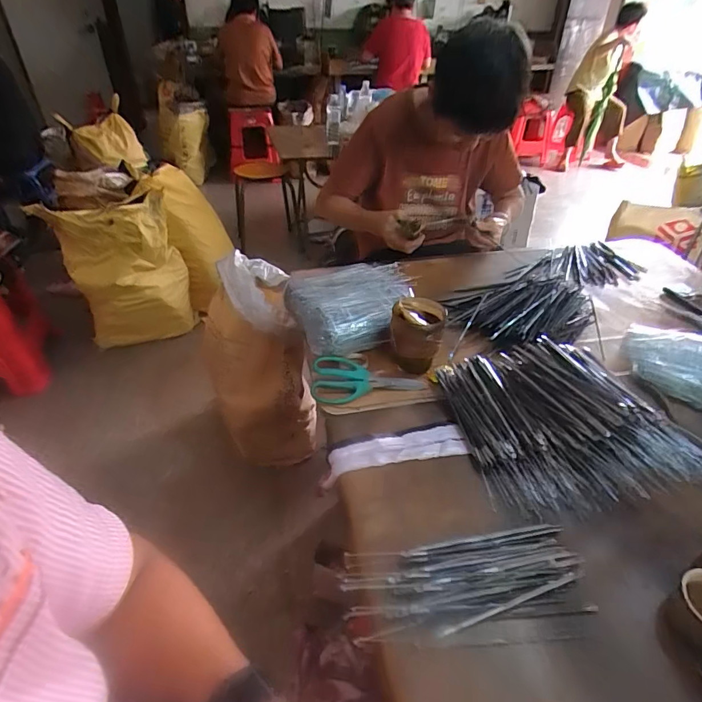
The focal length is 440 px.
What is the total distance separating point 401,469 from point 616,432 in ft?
0.910

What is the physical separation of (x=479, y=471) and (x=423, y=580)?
0.176 metres

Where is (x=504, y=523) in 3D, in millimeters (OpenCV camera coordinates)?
(183, 205, 522)

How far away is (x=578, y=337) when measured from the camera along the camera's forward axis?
84.9 centimetres

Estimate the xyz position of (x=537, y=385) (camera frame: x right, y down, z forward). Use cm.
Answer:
(27.5, 5.1, 64.5)

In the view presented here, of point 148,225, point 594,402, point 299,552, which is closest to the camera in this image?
point 594,402

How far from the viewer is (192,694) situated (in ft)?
0.917

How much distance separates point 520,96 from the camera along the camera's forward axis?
2.747 ft

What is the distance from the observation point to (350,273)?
876 millimetres

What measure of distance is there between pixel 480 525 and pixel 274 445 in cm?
85.9

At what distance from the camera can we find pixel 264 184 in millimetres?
2702

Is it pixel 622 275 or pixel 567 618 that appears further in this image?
pixel 622 275

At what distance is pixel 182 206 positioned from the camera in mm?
1736

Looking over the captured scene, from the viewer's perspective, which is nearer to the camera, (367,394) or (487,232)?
(367,394)

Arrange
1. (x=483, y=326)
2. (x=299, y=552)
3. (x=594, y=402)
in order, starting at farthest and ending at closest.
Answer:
(x=299, y=552) → (x=483, y=326) → (x=594, y=402)

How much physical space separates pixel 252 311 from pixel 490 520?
0.776 metres

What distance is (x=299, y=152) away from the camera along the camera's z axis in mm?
1854

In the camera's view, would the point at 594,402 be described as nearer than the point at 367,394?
Yes

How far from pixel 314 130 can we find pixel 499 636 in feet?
7.276

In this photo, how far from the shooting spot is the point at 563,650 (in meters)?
0.420

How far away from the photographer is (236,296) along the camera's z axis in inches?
43.99

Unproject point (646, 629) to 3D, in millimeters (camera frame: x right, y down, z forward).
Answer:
(295, 277, 437)

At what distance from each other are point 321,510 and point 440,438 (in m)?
0.679
